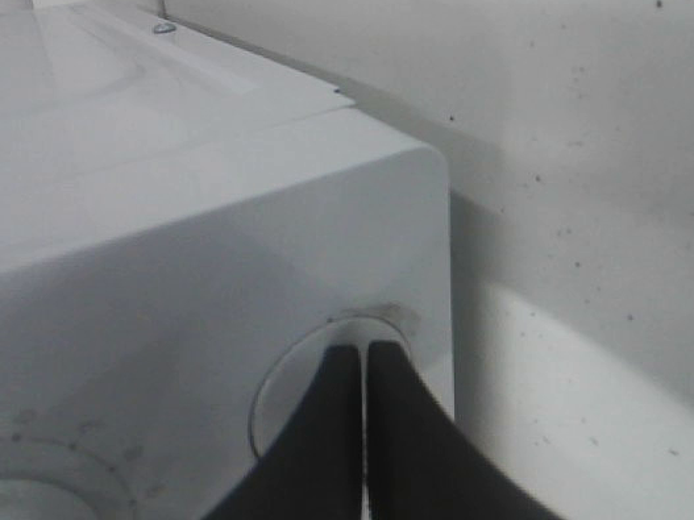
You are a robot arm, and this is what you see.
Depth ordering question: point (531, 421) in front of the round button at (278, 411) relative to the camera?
no
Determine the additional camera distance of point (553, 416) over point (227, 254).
roughly 3.8 cm
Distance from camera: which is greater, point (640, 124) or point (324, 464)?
point (640, 124)
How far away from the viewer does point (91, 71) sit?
roughly 18.6 cm
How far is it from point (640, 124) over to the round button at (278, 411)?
roughly 7.7 cm
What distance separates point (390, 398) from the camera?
roughly 9.7 cm
